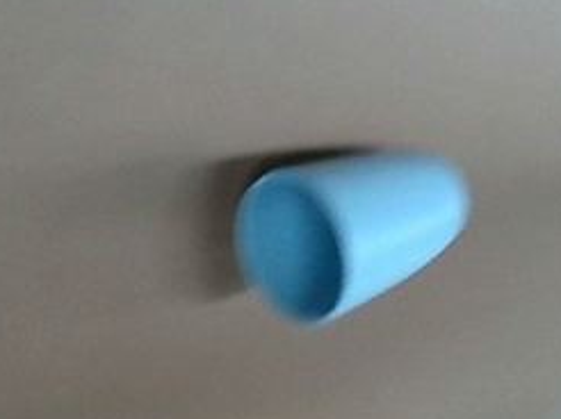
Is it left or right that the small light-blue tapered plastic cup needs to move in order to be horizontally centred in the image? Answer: left
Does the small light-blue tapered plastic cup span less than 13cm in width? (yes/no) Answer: yes
